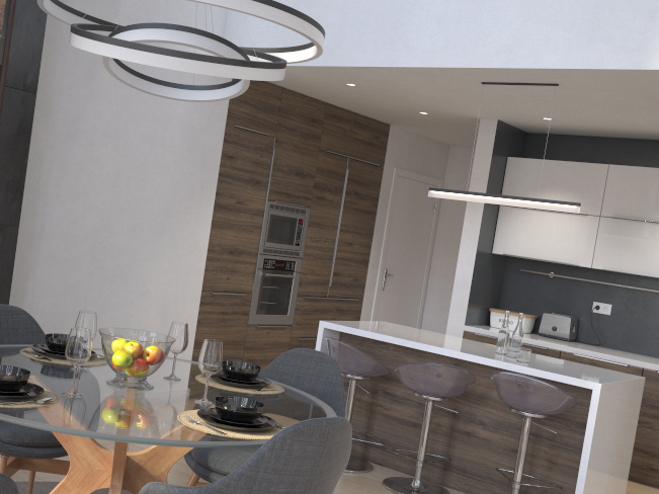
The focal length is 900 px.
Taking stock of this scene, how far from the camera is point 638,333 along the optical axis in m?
7.05

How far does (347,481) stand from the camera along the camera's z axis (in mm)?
5232

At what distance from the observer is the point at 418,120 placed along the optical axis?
793 centimetres

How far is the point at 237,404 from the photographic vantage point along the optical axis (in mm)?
2905

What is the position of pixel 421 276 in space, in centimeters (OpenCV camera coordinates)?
(95, 31, 934)

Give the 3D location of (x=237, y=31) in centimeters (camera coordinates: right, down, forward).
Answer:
(-66, -153, 642)

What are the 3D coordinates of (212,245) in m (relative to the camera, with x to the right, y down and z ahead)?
(-0.88, -0.01, 6.67)

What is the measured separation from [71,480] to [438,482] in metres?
2.90

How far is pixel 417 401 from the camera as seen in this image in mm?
5611

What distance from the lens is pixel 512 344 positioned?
5.35m

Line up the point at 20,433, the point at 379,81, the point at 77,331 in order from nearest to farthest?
1. the point at 77,331
2. the point at 20,433
3. the point at 379,81

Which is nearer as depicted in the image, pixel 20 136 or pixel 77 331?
pixel 77 331

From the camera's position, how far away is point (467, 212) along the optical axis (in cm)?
729

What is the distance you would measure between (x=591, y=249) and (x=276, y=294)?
693cm

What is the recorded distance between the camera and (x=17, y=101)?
4.79 metres

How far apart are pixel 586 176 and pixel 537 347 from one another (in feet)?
4.51

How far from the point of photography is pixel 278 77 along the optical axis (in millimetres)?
3093

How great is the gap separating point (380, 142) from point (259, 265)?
1929 mm

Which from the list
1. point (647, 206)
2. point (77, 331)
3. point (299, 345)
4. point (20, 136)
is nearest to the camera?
point (77, 331)

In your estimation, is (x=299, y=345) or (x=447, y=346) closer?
(x=447, y=346)

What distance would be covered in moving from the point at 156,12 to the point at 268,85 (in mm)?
1268

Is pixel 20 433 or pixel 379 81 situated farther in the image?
pixel 379 81

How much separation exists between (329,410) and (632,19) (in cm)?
284
